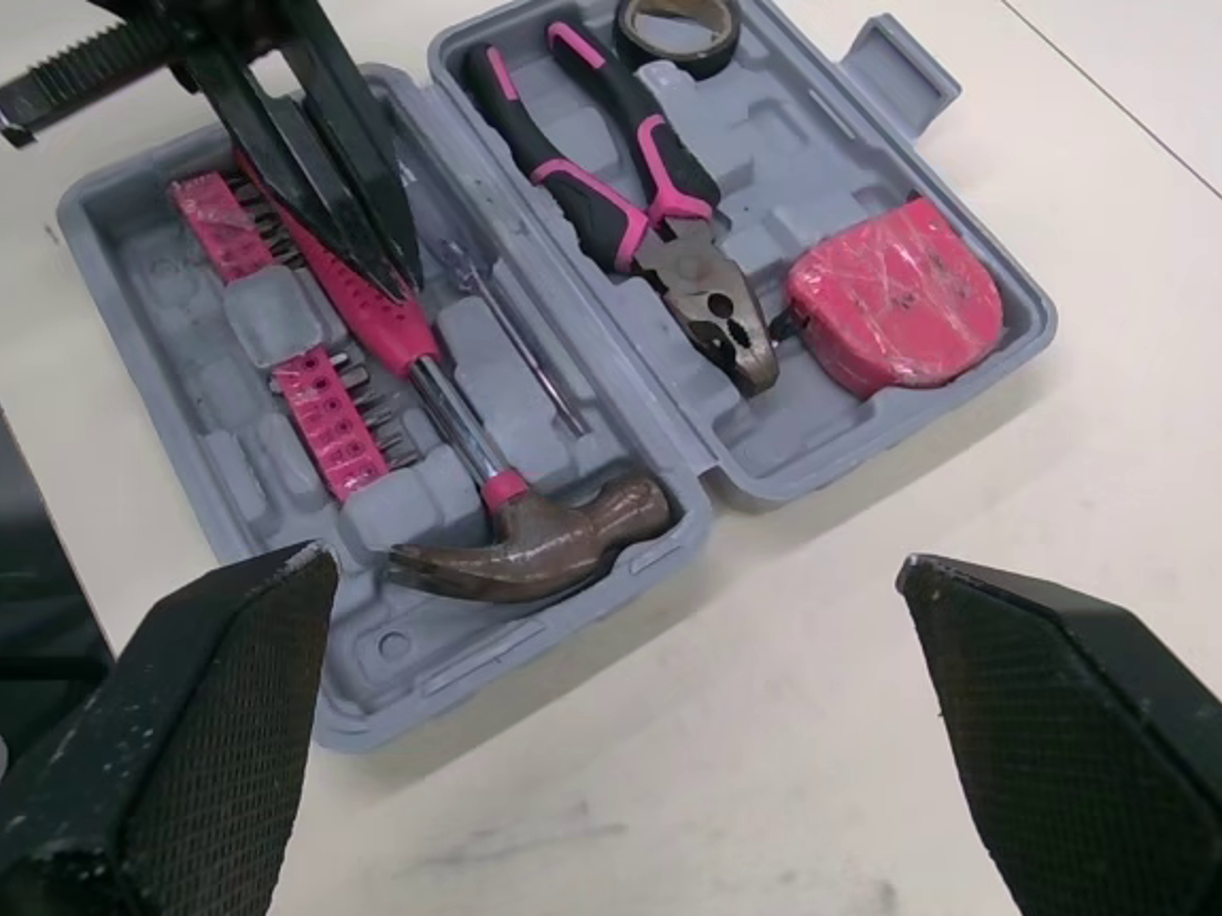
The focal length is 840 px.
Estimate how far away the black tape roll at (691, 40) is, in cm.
28.7
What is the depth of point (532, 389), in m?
0.23
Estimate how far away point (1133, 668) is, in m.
0.07
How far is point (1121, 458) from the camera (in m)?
0.24
